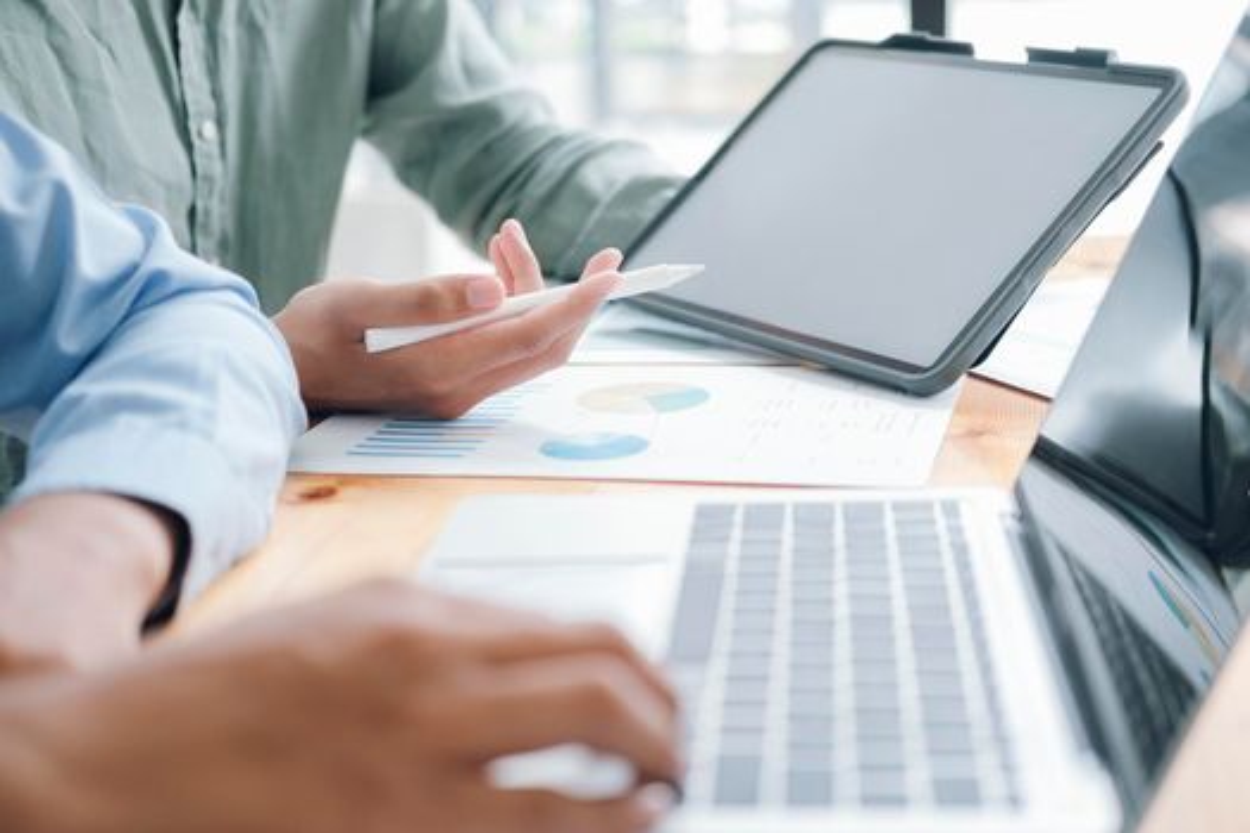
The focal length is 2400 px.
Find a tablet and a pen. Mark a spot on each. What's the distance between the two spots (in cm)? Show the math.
Tablet: at (903, 201), depth ~ 108.8 cm
Pen: at (529, 303), depth ~ 99.4 cm
Offset across the image ~ 17.4 cm
Depth offset = 108.8 - 99.4 = 9.4 cm
Straight-line distance = sqrt(offset across the image**2 + depth offset**2) = sqrt(17.4**2 + 9.4**2) = 19.8 cm
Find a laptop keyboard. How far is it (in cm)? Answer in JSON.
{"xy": [836, 660], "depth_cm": 75.0}
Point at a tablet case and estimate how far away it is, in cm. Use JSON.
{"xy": [1027, 262], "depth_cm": 101.9}
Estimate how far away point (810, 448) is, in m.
0.949
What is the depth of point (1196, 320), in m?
0.888
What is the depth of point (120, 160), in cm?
125.1
